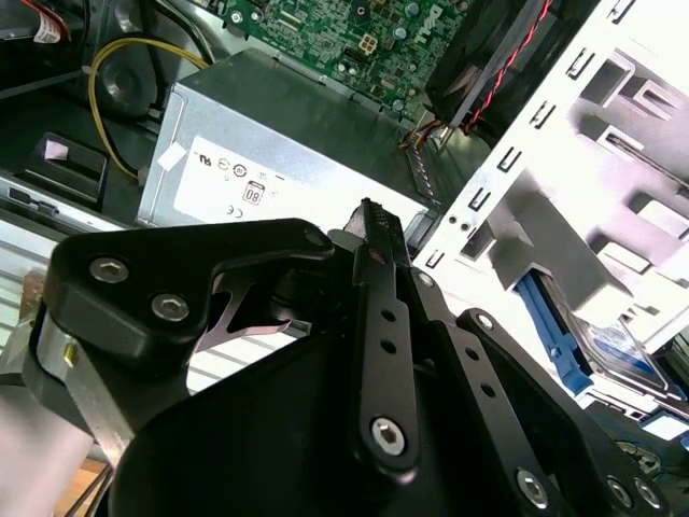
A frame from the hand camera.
1. Checking: how far is the spot at <180, 108> from my camera right now?
A: 42.1 centimeters
B: 19.4 centimeters
B
2. Quick one: depth of the spot at <646, 423>?
A: 29.9 centimeters
B: 7.0 centimeters
C: 14.5 centimeters
D: 3.4 centimeters
A
3. What's the distance to the spot at <589, 213> from the camera position?
A: 37.8 centimeters
B: 21.6 centimeters
A
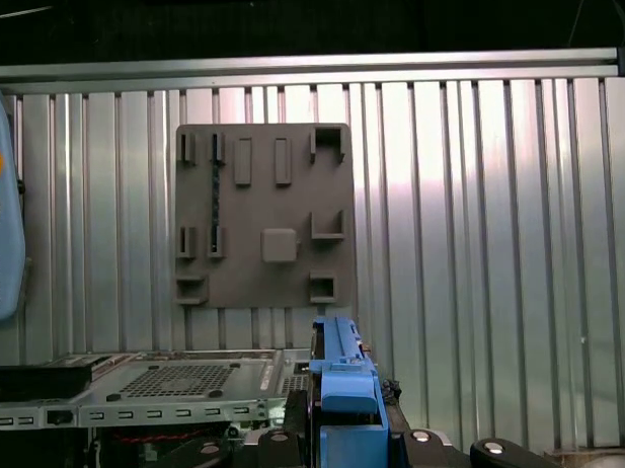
4. Checking: how far is the spot at <603, 214> from my camera right now?
A: 48.3 centimeters
B: 13.4 centimeters
C: 7.1 centimeters
D: 25.5 centimeters
A
5. Quick one: depth of the spot at <226, 265>?
A: 102.6 centimeters
B: 47.0 centimeters
C: 224.2 centimeters
B
6. What's the distance to the spot at <373, 210> from the camera position?
A: 48.2 centimeters
B: 121.9 centimeters
C: 76.6 centimeters
A
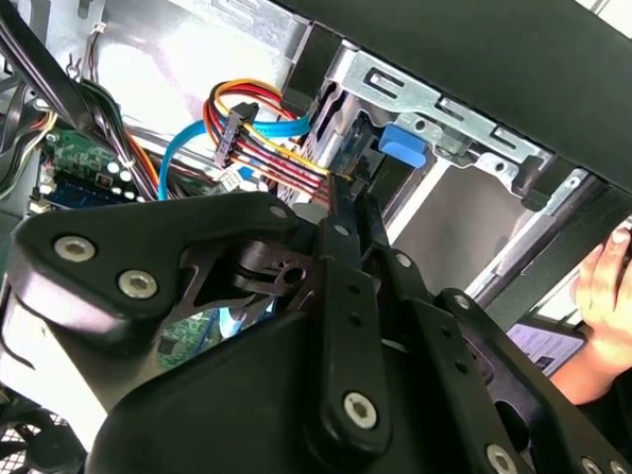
7. Checking: how far is the spot at <53, 200> from my camera right now?
A: 5.9 centimeters
B: 28.0 centimeters
C: 12.8 centimeters
B
8. Quick one: depth of the spot at <201, 285>?
A: 46.2 centimeters
B: 10.1 centimeters
C: 21.7 centimeters
B
9. What's the distance to the spot at <244, 269> from the camera position?
A: 11.2 centimeters
B: 5.2 centimeters
A
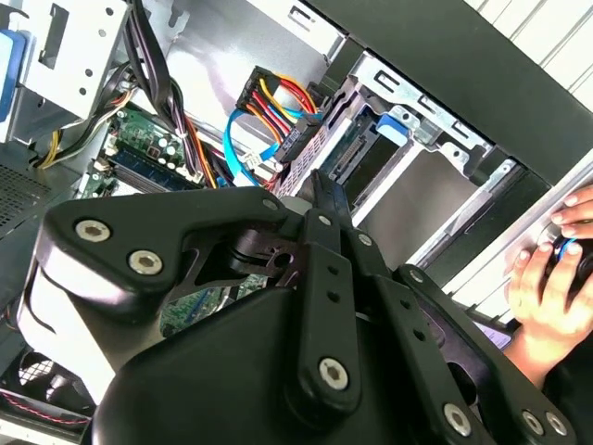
10. Checking: how far is the spot at <350, 108> from my camera right now?
A: 21.3 centimeters
B: 38.6 centimeters
A
11. Quick one: depth of the spot at <23, 17>?
A: 7.5 centimeters
B: 16.2 centimeters
B
12. What's the distance to the spot at <275, 79> from the camera position?
A: 6.7 centimeters
B: 18.5 centimeters
C: 11.2 centimeters
D: 4.1 centimeters
B
